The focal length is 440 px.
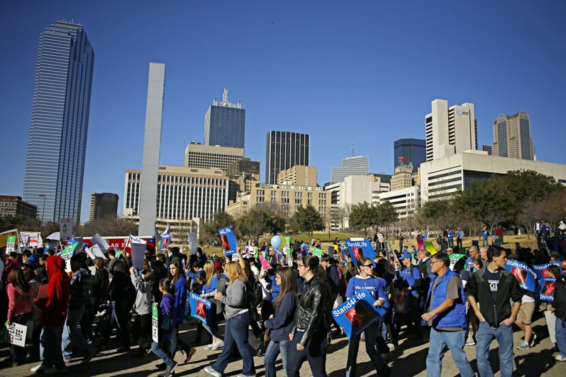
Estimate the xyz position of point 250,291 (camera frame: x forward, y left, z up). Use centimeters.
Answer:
(756, 55, -176)

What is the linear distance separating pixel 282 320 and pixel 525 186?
61609 millimetres

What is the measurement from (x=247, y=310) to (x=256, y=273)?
5.72m

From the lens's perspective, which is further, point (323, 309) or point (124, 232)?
point (124, 232)

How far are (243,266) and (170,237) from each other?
15.8m

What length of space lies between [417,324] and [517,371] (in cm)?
275

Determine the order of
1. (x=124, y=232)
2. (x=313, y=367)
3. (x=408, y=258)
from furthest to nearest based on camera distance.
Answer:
(x=124, y=232)
(x=408, y=258)
(x=313, y=367)

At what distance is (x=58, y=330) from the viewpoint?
24.4 feet

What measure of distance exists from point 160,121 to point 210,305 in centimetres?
3209

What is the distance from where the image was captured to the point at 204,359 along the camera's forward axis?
28.0 feet

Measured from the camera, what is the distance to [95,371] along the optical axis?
7770mm

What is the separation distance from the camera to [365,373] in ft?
24.8

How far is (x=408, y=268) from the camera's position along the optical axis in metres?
10.2

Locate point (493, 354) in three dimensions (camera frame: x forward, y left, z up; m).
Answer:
(8.55, -4.07, -3.22)

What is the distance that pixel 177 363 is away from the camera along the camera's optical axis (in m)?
7.95

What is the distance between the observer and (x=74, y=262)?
8047 mm

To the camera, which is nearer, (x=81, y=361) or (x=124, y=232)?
(x=81, y=361)

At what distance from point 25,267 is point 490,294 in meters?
8.05

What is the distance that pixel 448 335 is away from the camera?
19.5 feet

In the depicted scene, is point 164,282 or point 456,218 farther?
point 456,218

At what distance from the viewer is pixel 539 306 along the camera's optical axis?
1189cm

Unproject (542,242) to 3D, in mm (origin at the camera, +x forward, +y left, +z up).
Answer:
(26406, -15501, -3218)

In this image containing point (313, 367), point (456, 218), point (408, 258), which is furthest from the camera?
point (456, 218)
